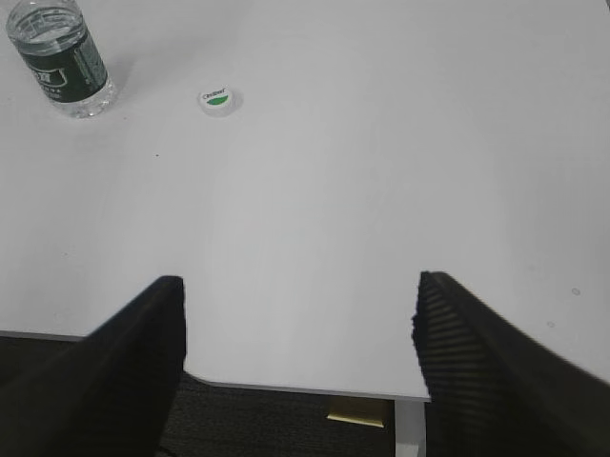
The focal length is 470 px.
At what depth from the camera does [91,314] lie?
0.345 metres

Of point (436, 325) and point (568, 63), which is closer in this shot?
point (436, 325)

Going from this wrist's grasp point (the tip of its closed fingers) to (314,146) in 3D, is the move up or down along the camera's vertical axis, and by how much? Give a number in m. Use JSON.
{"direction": "up", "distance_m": 0.085}

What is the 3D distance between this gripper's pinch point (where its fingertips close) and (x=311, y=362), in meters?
0.222

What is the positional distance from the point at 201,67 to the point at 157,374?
1.386ft

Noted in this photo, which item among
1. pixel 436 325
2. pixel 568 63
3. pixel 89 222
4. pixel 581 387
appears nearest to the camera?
pixel 581 387

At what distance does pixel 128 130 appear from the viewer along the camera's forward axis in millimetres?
432

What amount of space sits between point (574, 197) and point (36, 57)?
45.4cm

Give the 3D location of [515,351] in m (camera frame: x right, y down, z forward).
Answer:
(0.036, 0.024, 0.081)

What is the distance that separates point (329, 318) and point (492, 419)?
269 millimetres

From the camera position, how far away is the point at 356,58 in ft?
1.581

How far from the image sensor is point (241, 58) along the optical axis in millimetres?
481

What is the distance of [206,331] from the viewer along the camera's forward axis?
1.111ft

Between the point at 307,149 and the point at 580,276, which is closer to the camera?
the point at 580,276

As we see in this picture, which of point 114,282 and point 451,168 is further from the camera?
point 451,168

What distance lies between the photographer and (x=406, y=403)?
345 mm

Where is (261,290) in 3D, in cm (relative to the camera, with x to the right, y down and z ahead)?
(-3.5, 6.0, 35.5)

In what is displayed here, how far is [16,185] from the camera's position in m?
0.401

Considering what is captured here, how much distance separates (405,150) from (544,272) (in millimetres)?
151

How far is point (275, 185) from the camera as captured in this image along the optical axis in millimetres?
404

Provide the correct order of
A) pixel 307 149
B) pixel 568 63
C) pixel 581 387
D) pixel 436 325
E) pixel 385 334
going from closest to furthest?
pixel 581 387
pixel 436 325
pixel 385 334
pixel 307 149
pixel 568 63

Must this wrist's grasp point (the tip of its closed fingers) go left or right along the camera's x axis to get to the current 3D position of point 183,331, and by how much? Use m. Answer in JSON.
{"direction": "left", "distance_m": 0.030}

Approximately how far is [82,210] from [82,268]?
0.172 ft

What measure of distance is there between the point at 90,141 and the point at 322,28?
0.263 metres

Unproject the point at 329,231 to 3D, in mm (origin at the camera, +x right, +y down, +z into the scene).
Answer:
(18, 16, 381)

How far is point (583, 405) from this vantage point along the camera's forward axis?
0.066 meters

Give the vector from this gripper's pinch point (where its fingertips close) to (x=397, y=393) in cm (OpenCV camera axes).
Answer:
(6.3, 9.8, 19.7)
